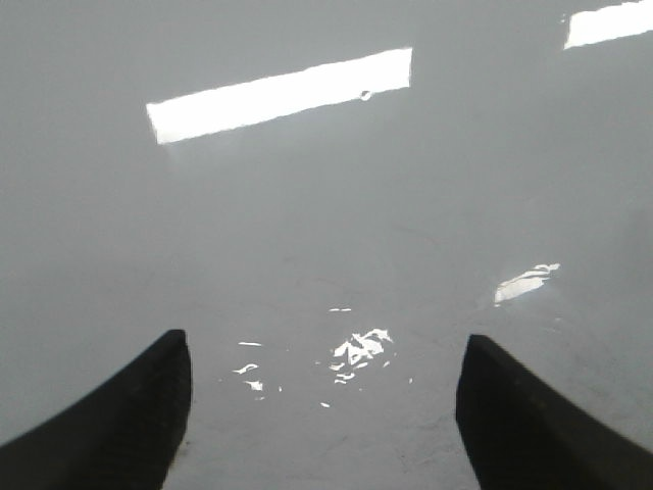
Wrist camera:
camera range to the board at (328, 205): 245 millimeters
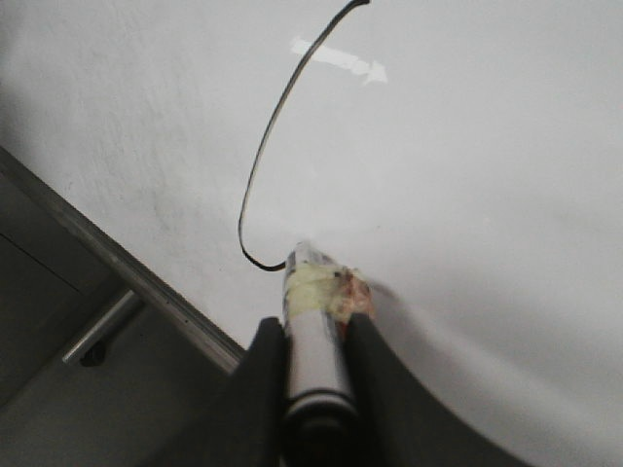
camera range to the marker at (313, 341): 99 millimeters
